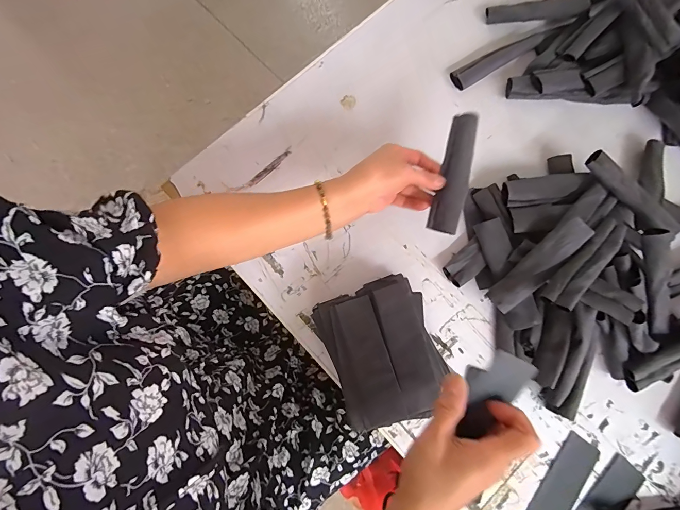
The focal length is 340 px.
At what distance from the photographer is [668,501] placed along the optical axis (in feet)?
1.445

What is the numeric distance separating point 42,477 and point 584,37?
768mm

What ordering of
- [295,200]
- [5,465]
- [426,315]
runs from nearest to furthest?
[5,465]
[295,200]
[426,315]

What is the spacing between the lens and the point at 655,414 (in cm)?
46.4

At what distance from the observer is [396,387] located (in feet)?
1.341

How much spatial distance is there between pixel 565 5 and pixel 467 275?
46.0cm

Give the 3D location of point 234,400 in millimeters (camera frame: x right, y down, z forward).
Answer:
(-122, 168, 399)

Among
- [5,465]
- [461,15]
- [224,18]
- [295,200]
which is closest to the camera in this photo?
[5,465]

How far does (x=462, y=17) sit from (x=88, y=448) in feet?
2.389

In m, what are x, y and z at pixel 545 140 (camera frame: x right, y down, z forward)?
(0.318, -0.176, 0.532)

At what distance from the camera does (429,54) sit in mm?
559

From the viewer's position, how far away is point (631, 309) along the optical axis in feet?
1.346

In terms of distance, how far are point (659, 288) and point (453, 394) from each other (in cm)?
35.6

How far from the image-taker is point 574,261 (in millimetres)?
436

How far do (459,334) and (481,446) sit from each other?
0.207 m

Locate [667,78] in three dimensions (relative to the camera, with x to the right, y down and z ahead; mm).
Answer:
(479, -259, 504)

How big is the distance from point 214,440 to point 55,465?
0.411ft

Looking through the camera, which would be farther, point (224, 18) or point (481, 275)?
point (224, 18)

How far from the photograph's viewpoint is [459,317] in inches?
19.02

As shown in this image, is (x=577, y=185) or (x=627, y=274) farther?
(x=577, y=185)

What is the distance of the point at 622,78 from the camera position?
1.680 feet

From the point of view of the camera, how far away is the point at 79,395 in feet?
0.707
